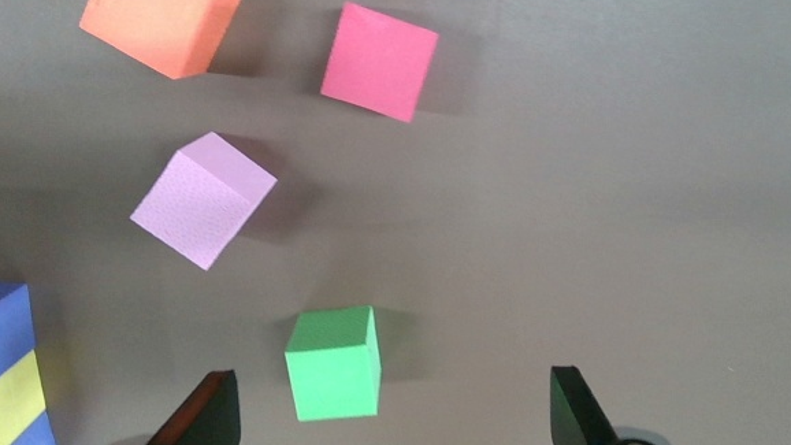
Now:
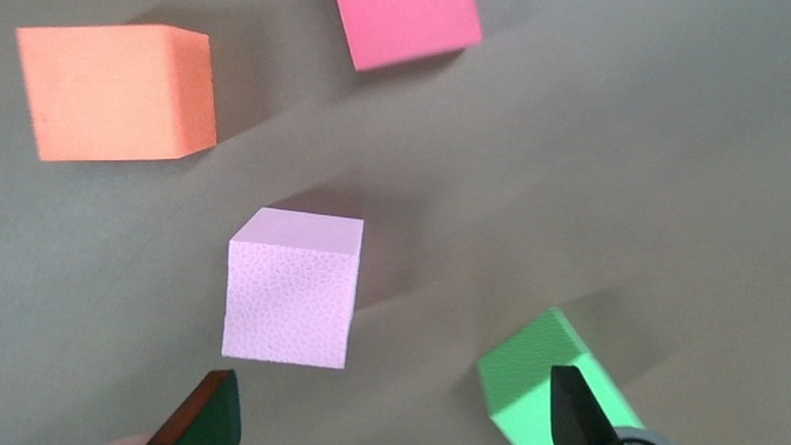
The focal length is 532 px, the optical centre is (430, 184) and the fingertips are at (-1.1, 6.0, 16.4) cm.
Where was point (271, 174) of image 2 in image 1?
[231, 113]
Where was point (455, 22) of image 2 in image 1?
[398, 102]
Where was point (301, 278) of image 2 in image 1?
[211, 199]
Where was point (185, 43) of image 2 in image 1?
[222, 3]
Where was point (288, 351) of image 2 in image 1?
[175, 240]
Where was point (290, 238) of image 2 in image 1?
[218, 170]
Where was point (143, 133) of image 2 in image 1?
[158, 49]
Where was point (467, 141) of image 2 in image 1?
[374, 169]
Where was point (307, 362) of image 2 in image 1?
[184, 253]
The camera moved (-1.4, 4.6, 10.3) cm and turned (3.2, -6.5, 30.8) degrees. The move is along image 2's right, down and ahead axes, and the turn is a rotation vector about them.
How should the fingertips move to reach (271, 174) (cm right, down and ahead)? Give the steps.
In image 1: (231, 113)
Lens distortion: small
Corrected for the turn = (231, 113) rotated by (-3.2, 6.5, -30.8) degrees = (295, 236)
Parallax in y = 236 − 174 = 62 px
Pixels from centre = 236 − 184 = 52 px
Depth = (focal length × move down − pixels from centre × move ahead) ÷ parallax = (532 × 4.6 − 52 × 10.3) ÷ 62 = (2447.2 − 535.6) ÷ 62 = 1911.6 ÷ 62 = 30.8 cm
Right of the camera = (x − centre x) × depth ÷ focal length = (271 − 430) × 30.8 ÷ 532 = -9.2 cm
Down from the camera = (y − centre y) × depth ÷ focal length = (174 − 184) × 30.8 ÷ 532 = -0.6 cm
Offset = (right, down, depth) − fingertips = (-9.2, -0.6, 30.8) − (-1.1, 6.0, 16.4) = (-8.1, -6.6, 14.4) cm
Between the fingers? no
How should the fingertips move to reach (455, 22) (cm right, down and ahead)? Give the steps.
In image 1: (398, 102)
Lens distortion: small
Corrected for the turn = (398, 102) rotated by (-3.2, 6.5, -30.8) degrees = (426, 143)
Parallax in y = 143 − 22 = 121 px
Pixels from centre = 143 − 184 = -41 px
Depth = (focal length × move down − pixels from centre × move ahead) ÷ parallax = (532 × 4.6 − (-41) × 10.3) ÷ 121 = (2447.2 − (-422.3)) ÷ 121 = 2869.5 ÷ 121 = 23.7 cm
Right of the camera = (x − centre x) × depth ÷ focal length = (455 − 430) × 23.7 ÷ 532 = 1.1 cm
Down from the camera = (y − centre y) × depth ÷ focal length = (22 − 184) × 23.7 ÷ 532 = -7.2 cm
Offset = (right, down, depth) − fingertips = (1.1, -7.2, 23.7) − (-1.1, 6.0, 16.4) = (2.2, -13.2, 7.3) cm
Between the fingers? no
